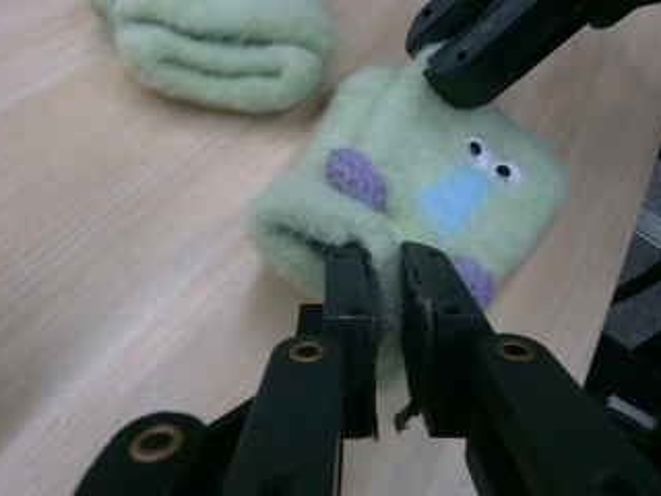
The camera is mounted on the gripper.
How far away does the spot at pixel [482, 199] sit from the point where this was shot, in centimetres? approx. 12.0 cm
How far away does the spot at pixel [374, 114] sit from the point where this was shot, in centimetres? approx. 12.5 cm
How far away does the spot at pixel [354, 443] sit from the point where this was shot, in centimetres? approx. 11.1 cm
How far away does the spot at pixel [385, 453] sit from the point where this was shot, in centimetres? approx. 11.2 cm
